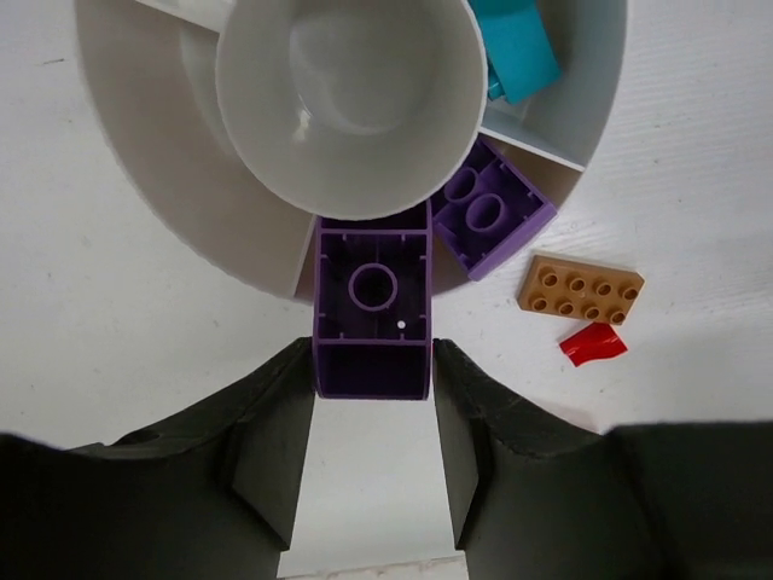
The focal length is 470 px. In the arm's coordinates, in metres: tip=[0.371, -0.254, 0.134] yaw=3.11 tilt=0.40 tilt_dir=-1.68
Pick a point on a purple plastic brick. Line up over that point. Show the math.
Purple plastic brick: at (375, 262)
Going straight down, the gripper lands at: (371, 348)
Gap right in the image ≈ 0.002 m
Gap up in the image ≈ 0.029 m
Image right, in the arm's axes = (cos(yaw), sin(yaw)) = (cos(3.11), sin(3.11)) = (-1.000, 0.032)
Image up, in the arm's axes = (-sin(yaw), cos(yaw)) = (-0.032, -1.000)
Move = gap right × image right + gap up × image up = 0.002 × (-1.000, 0.032) + 0.029 × (-0.032, -1.000) = (-0.003, -0.029) m
New position = tip + move = (0.371, -0.254) + (-0.003, -0.029) = (0.368, -0.283) m
Distance to move = √((-0.003)² + (-0.029)²) = 0.029 m
Lined up already (within 0.02 m)? 0.029 ≥ 0.02, so no
